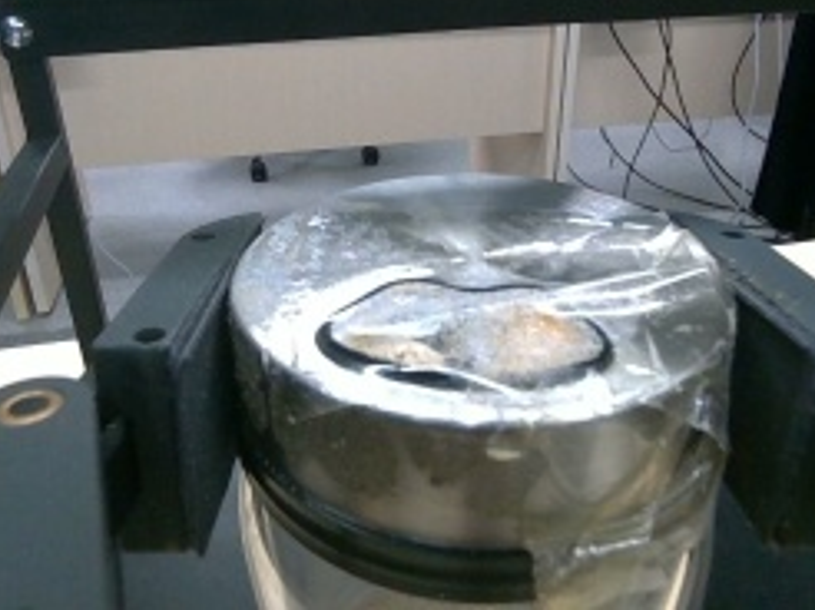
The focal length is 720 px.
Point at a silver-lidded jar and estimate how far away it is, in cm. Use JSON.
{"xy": [485, 319], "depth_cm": 7.8}
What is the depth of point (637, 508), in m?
0.069
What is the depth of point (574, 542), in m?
0.068
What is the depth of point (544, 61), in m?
1.565
